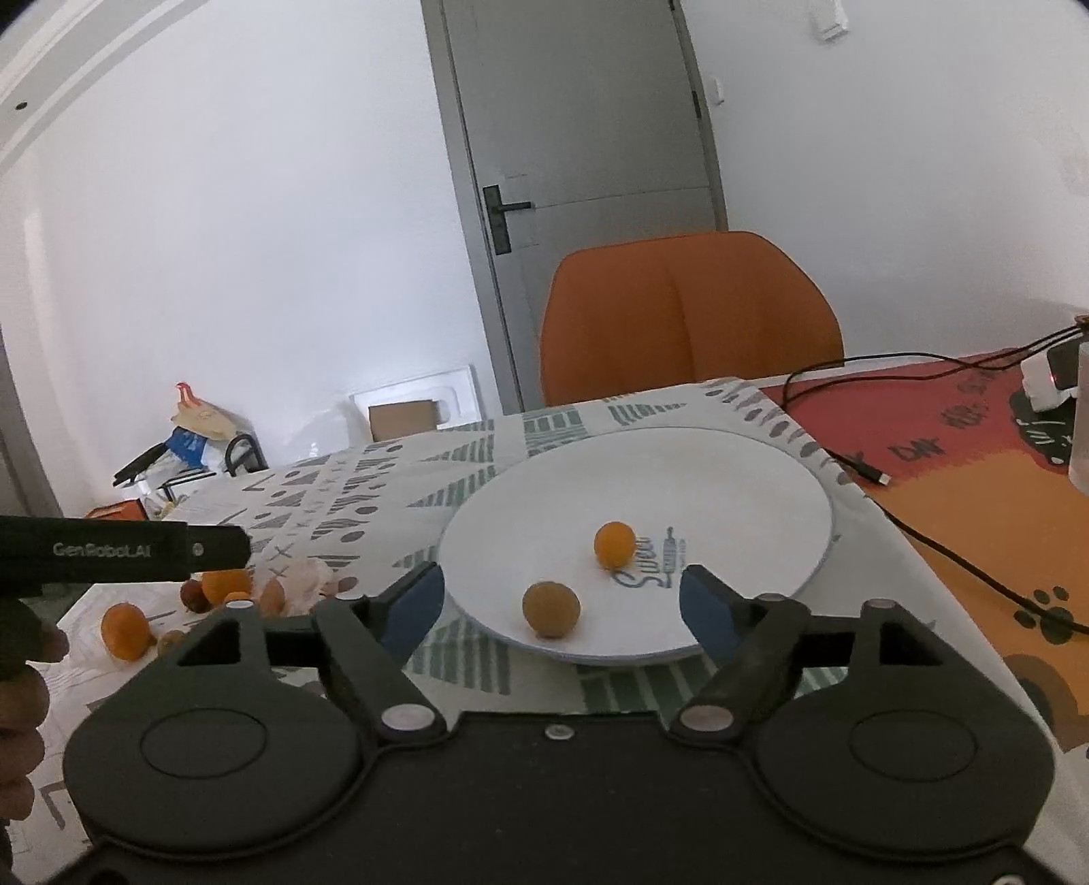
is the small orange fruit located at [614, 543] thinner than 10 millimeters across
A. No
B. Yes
A

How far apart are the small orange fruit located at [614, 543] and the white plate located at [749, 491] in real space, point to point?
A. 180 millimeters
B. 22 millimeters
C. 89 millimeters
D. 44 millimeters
C

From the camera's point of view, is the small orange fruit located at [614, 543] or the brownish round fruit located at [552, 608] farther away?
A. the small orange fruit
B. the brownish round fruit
A

